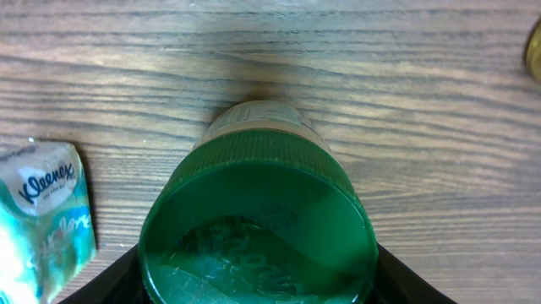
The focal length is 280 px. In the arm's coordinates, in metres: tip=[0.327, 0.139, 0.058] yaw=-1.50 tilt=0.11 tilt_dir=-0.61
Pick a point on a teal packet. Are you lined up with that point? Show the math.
Teal packet: at (47, 243)
Spot straight below the gripper: (260, 172)
Error right in the picture: about -0.102 m
Error up in the picture: about -0.020 m
Picture right, in the arm's axes = (cos(yaw), sin(yaw)) = (cos(-1.50), sin(-1.50)) = (0.071, -0.997)
Picture up, in the arm's axes = (-sin(yaw), cos(yaw)) = (0.997, 0.071)
Move = error right * picture right + error up * picture up = -0.102 * (0.071, -0.997) + (-0.020) * (0.997, 0.071) = (-0.027, 0.100) m
Target = tip + move = (0.327, 0.139) + (-0.027, 0.100) = (0.300, 0.239) m
Length of the move = sqrt((-0.027)^2 + 0.100^2) = 0.104 m
Lined up (within 0.02 m)? 0.104 >= 0.02, so no
